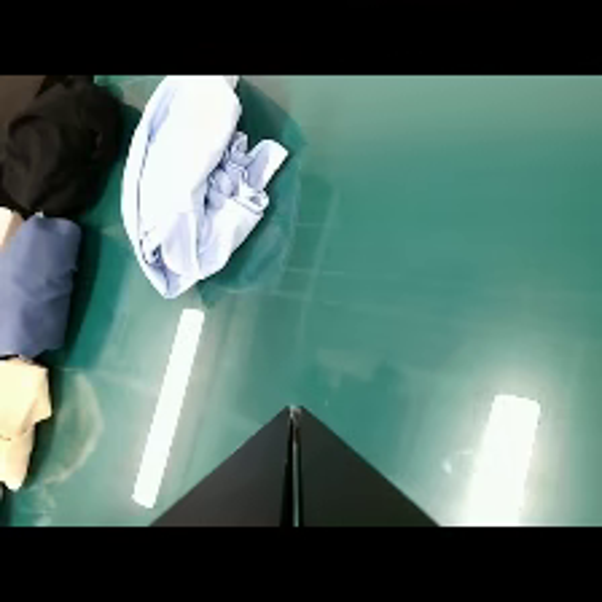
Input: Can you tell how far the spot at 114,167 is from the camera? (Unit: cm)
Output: Roughly 83.4 centimetres.
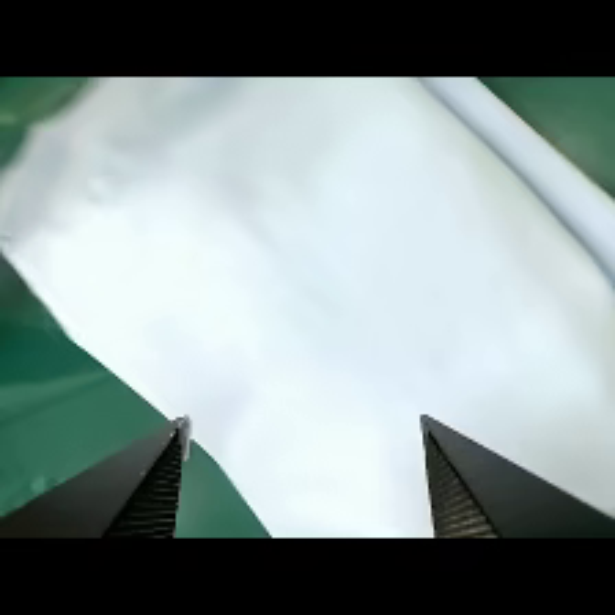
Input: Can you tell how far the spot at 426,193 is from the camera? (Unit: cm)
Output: Roughly 28.2 centimetres.
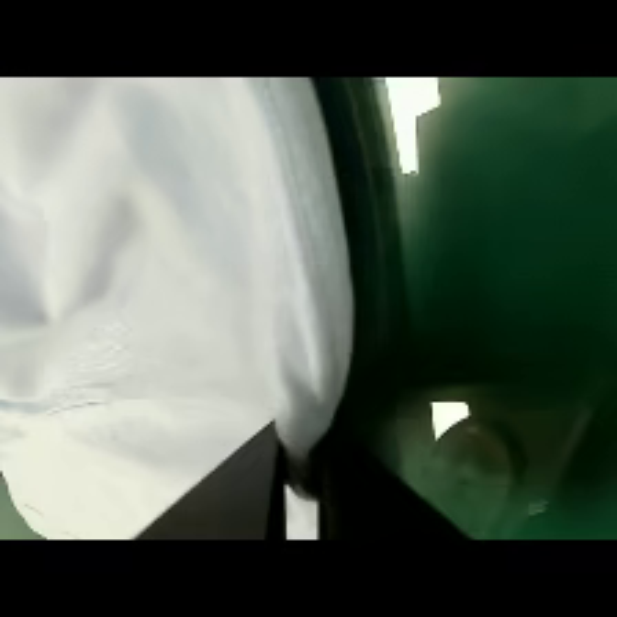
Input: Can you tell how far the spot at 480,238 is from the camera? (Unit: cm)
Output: Roughly 13.7 centimetres.
